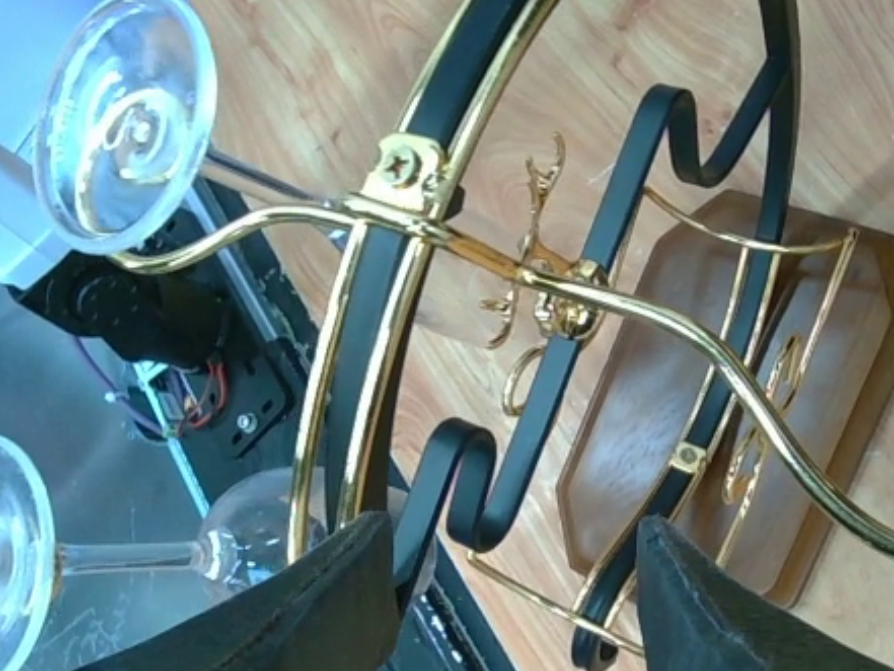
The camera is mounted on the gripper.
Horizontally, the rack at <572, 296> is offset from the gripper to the right.
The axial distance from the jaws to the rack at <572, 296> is 4 centimetres.
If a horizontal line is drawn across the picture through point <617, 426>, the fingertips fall below it.
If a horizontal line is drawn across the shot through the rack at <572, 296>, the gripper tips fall below it.
